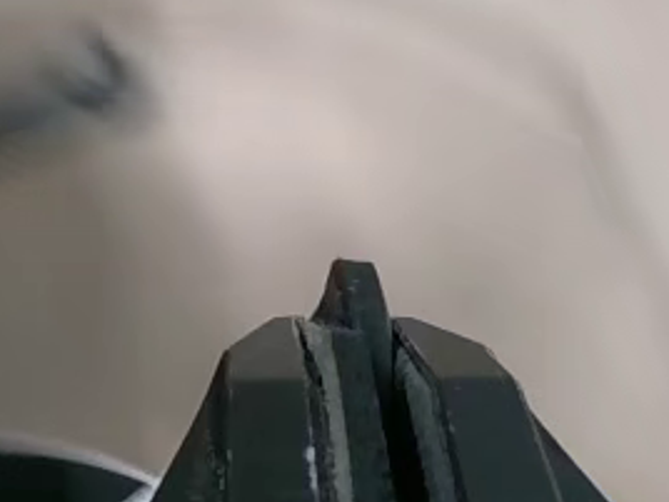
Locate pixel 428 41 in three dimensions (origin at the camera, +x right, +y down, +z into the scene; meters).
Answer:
(0.020, -0.047, 0.221)

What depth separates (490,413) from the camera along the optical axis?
73mm

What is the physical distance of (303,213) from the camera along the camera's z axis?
195mm

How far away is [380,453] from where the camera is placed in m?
0.071

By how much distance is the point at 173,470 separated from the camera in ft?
0.235

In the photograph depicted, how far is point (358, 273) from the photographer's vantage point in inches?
4.08

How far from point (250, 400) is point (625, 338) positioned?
0.130m

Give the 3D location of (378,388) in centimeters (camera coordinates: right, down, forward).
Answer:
(0.3, 1.1, 8.0)

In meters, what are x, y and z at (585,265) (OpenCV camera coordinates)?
(0.048, 0.003, 0.196)

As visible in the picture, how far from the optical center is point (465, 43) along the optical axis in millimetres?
221

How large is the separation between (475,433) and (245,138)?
13.8cm

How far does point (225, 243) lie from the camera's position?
18.8 cm

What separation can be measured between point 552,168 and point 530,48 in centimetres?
3.2

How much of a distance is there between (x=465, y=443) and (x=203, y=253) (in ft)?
0.399

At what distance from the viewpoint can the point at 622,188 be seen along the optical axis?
206 mm

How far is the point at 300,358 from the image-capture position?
78 millimetres
